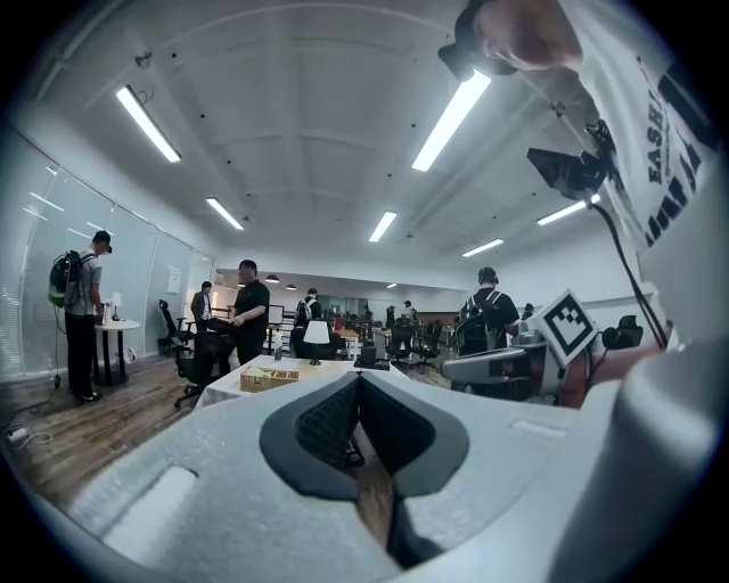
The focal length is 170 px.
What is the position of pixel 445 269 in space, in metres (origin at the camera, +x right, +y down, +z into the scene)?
(2.714, -0.640, 5.179)

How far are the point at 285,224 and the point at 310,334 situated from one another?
4.195m

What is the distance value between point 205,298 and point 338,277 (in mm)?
3228

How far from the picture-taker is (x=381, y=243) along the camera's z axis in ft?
16.154

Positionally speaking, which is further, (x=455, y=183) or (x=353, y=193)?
(x=353, y=193)

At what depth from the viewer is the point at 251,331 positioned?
1.690m

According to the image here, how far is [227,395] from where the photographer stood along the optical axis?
644 mm

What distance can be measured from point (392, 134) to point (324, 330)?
108.15 inches

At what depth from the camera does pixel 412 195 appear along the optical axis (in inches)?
126.99

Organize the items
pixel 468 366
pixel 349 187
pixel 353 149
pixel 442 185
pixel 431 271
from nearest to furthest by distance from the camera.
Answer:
pixel 468 366 → pixel 353 149 → pixel 442 185 → pixel 349 187 → pixel 431 271

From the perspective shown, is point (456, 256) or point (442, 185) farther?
point (456, 256)

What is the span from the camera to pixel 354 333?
3.859 metres

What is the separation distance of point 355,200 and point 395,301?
3216 mm

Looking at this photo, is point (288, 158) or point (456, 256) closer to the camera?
point (288, 158)

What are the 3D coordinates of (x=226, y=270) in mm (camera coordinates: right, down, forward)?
(-3823, -533, 4152)

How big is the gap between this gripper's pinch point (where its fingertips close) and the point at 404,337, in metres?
3.626

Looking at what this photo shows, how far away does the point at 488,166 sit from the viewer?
6.661ft

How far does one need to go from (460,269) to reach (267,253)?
5.963 metres

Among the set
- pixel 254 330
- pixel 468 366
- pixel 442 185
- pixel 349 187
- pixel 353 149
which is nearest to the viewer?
pixel 468 366

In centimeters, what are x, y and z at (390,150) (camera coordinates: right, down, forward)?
(45.6, -218.4, 227.2)

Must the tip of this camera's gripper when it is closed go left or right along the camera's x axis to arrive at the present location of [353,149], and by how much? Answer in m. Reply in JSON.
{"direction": "left", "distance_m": 0.128}

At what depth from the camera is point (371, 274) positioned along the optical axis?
477.0 centimetres

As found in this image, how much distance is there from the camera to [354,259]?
4741mm

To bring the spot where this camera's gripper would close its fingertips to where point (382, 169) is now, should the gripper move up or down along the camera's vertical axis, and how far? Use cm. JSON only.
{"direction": "up", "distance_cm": 218.0}

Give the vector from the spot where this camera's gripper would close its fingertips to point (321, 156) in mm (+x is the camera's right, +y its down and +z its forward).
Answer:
(-684, -2341, 2393)

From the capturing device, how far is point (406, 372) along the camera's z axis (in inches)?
132.08

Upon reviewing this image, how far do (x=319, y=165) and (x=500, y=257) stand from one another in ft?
17.260
